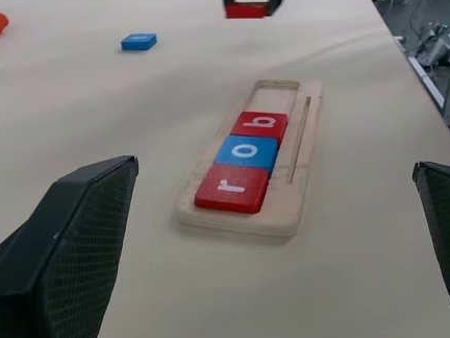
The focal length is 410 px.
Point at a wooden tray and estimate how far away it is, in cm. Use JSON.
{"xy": [296, 98], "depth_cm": 29.4}
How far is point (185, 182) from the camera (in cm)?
23.5
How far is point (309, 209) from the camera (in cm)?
21.0
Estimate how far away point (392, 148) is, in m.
0.252
